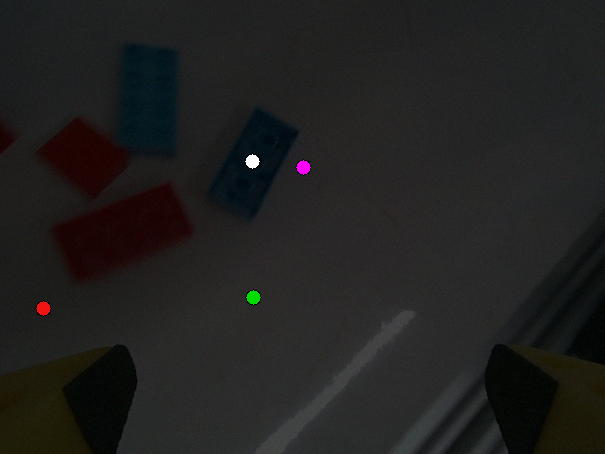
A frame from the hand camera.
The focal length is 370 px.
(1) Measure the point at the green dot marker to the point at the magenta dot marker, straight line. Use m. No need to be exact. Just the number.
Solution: 0.09
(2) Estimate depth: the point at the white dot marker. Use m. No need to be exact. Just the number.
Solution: 0.23
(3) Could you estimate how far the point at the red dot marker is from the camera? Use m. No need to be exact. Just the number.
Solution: 0.20
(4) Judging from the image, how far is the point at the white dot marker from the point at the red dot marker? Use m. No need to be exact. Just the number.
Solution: 0.14
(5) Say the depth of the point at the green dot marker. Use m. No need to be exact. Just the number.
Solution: 0.23
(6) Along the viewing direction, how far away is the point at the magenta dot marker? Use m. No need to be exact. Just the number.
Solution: 0.26
